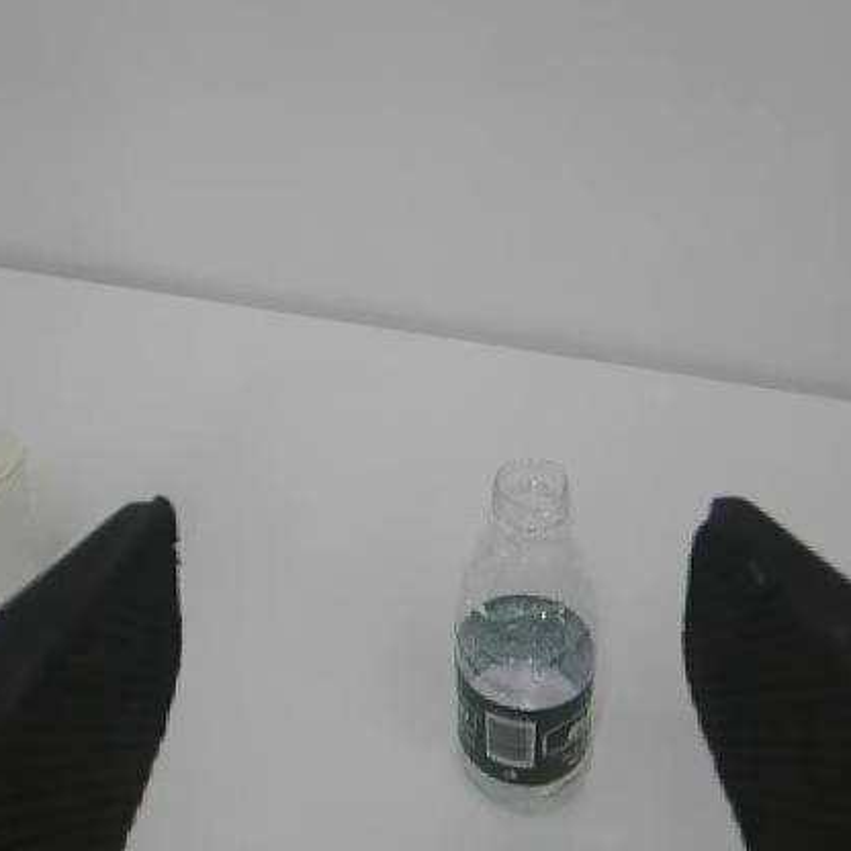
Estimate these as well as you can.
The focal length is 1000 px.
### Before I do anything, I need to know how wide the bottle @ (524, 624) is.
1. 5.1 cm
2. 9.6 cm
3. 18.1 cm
1

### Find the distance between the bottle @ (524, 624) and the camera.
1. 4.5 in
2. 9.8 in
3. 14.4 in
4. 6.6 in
3

